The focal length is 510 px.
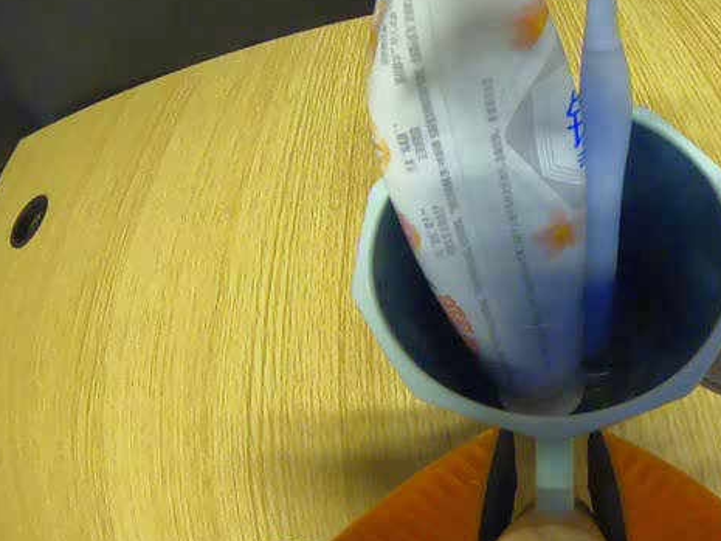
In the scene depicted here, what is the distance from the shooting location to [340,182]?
307 mm

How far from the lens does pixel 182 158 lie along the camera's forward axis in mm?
379

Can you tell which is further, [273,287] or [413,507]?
[273,287]

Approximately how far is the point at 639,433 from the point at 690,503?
103mm

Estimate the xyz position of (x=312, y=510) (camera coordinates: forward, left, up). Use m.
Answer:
(0.216, 0.033, -0.130)

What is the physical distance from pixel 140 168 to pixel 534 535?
0.42 m

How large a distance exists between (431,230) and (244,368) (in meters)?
0.20

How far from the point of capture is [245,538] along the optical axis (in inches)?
8.69

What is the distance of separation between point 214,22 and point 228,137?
0.10m

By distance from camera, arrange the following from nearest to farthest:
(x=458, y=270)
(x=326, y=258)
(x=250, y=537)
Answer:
1. (x=458, y=270)
2. (x=250, y=537)
3. (x=326, y=258)

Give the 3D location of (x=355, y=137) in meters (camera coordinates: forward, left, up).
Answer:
(0.323, 0.006, 0.099)

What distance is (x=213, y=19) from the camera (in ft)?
1.05

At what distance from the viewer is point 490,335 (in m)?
0.10

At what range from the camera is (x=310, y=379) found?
0.25 m

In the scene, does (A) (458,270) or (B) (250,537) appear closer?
(A) (458,270)

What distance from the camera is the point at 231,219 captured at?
324mm

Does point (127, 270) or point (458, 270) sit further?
point (127, 270)

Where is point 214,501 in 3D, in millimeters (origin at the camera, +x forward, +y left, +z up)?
(237, 91, -139)

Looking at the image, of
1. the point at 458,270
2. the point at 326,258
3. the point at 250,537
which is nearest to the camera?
the point at 458,270

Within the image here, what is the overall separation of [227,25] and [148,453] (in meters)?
0.33

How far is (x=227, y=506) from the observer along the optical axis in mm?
233

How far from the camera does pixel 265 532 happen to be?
219 mm

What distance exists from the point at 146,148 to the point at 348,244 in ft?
0.83
